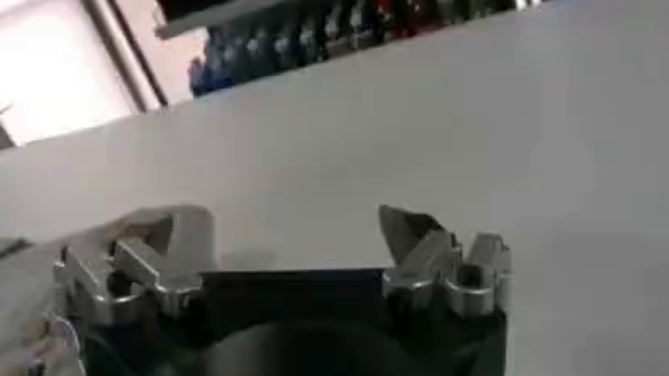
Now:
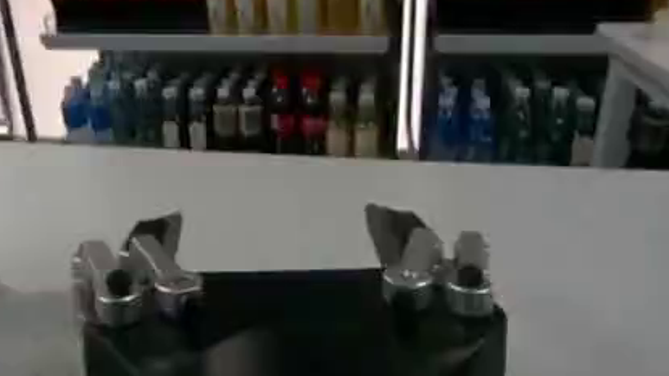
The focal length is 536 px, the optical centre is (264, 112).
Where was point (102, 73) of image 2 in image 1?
[216, 47]
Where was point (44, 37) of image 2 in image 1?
[157, 31]
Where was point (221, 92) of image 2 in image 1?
[329, 28]
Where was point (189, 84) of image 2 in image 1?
[297, 31]
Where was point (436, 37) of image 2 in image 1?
out of view
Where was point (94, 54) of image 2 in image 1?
[204, 32]
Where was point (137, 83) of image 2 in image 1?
[249, 45]
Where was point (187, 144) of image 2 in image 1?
hidden
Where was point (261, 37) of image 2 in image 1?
out of view
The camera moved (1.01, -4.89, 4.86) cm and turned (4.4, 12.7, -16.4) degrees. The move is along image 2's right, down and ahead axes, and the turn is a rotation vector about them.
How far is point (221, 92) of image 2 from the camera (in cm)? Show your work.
Same point in image 1: (329, 28)
Lens distortion: small
Without the rotation = (329, 28) rotated by (-4.4, -12.7, 16.4) degrees = (226, 74)
Disparity in y = 74 - 92 = -18 px
Pixels from centre = 74 - 112 = -38 px
Depth = (focal length · move down - pixels from centre · move ahead) / disparity = (536 · (-4.89) - (-38) · 4.86) / (-18) = (-2621.04 - (-184.68)) / (-18) = -2436.36 / (-18) = 135.4 cm
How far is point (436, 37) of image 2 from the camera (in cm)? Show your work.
Same point in image 1: out of view, so can't triangulate
Estimated depth ≈ 115.5 cm
